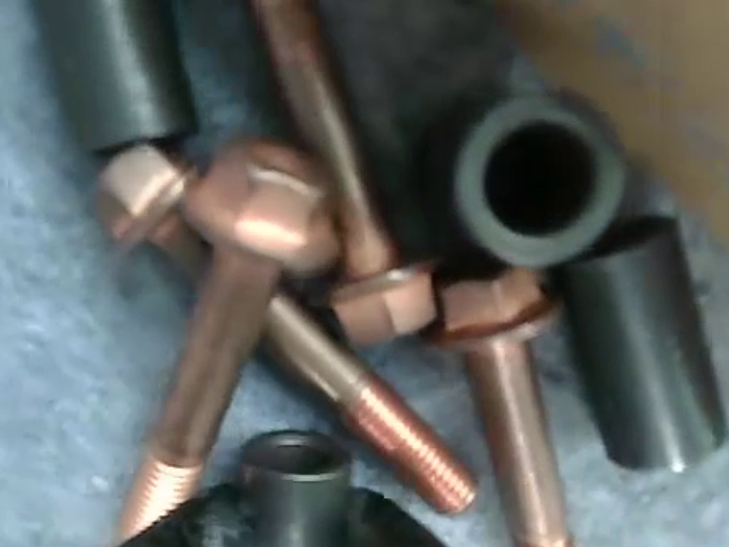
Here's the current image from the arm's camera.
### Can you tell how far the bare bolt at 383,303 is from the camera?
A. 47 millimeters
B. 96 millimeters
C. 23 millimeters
B

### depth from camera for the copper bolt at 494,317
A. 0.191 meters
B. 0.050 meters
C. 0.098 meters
C

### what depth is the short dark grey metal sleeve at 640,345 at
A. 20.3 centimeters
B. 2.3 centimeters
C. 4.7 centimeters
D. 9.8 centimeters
D

